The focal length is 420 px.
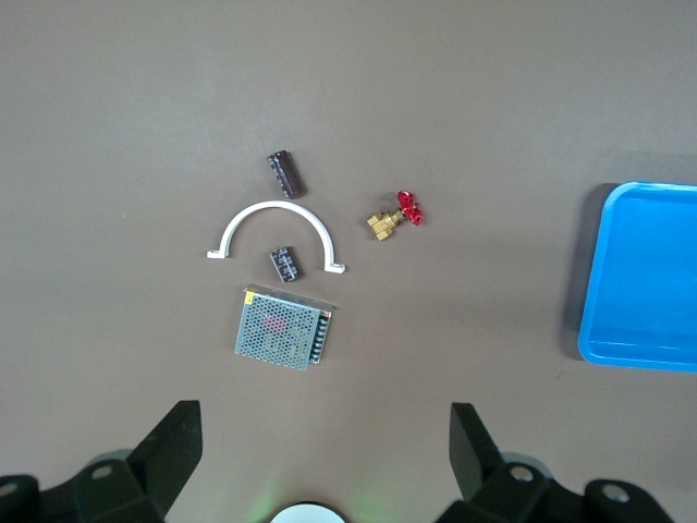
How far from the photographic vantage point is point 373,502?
707 millimetres

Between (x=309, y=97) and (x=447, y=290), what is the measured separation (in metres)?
0.339

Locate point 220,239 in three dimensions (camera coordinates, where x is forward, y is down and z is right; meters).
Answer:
(0.629, -0.040, -0.196)

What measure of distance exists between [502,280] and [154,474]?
0.579 meters

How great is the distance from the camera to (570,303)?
627 mm

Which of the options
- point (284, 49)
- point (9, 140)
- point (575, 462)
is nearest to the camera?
point (284, 49)

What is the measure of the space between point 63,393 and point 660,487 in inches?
38.81

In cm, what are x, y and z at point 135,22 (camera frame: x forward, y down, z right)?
(57.2, -33.3, -29.6)

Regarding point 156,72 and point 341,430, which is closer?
point 156,72

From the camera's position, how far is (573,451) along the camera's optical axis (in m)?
0.674

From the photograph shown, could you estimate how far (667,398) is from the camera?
65.1 centimetres

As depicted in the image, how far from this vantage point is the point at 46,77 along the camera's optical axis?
59.1 cm

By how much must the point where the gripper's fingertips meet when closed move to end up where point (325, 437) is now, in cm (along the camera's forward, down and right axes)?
(52.2, 21.7, -3.4)

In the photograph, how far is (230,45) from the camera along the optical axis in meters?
0.573

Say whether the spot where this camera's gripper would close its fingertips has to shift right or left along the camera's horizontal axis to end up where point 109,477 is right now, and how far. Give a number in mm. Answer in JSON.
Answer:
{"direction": "left", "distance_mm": 49}

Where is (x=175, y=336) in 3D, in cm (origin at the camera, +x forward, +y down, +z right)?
(66.2, 11.0, -27.7)

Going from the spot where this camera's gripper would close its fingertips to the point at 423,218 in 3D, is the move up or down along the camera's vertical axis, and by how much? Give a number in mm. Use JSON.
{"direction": "up", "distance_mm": 131}

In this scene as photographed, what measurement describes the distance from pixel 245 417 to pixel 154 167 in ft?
1.357

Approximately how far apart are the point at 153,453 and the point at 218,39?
0.595 meters

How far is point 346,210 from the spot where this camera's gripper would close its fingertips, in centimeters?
47.0

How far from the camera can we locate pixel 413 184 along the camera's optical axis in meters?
0.600

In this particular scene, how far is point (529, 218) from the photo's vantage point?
604 millimetres

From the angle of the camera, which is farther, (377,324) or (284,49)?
(377,324)

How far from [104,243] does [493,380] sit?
2.081 feet

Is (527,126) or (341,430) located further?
(341,430)

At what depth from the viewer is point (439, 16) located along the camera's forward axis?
0.556 meters

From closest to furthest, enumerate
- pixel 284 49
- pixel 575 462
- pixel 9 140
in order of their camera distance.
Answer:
pixel 284 49, pixel 9 140, pixel 575 462
